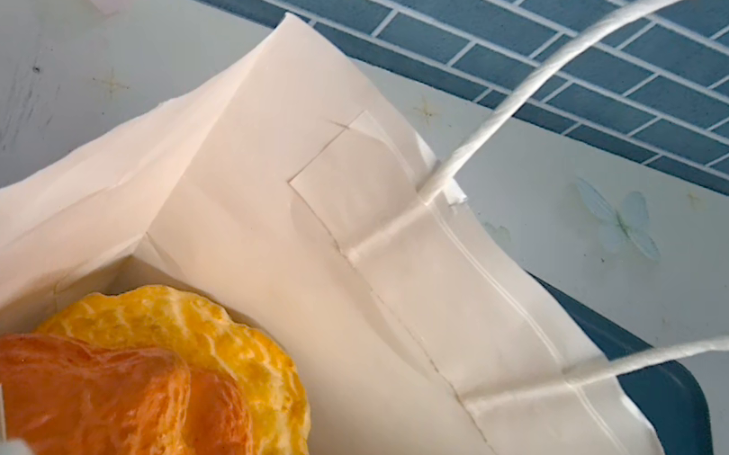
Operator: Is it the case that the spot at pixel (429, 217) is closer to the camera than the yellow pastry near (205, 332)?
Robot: Yes
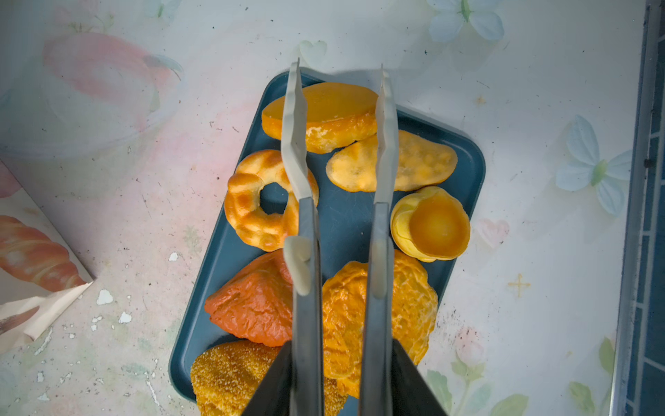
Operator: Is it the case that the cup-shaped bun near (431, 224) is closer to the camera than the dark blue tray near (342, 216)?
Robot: Yes
